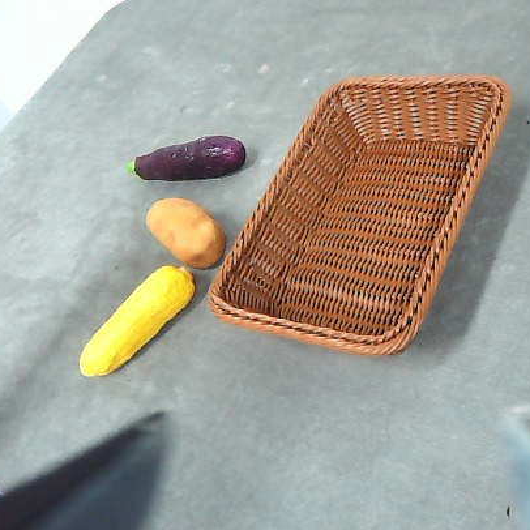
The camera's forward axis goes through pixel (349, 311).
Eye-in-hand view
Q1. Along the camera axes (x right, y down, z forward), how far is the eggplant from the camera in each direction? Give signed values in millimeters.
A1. [-159, -172, 658]

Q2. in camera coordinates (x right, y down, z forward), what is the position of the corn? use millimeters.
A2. [-178, -14, 555]

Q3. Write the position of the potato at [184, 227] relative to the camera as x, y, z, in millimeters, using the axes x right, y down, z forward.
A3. [-162, -82, 579]

